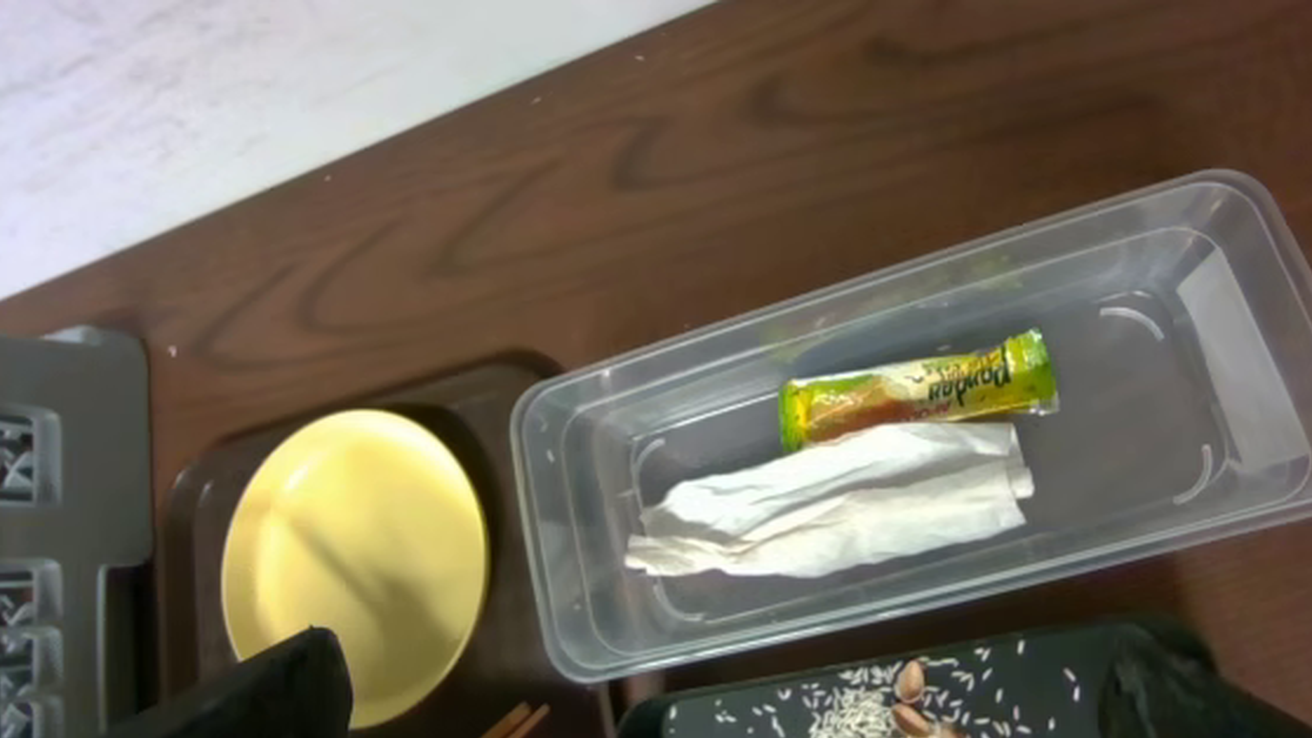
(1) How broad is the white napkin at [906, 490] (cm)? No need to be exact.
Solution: 6 cm
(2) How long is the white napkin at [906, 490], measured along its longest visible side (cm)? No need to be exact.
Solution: 19 cm
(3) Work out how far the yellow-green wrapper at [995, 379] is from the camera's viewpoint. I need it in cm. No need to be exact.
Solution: 36 cm
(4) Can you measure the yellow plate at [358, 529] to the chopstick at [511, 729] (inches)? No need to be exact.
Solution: 6 in
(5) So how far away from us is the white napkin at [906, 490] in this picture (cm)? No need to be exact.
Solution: 36 cm
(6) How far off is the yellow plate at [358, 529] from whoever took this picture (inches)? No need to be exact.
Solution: 19 in
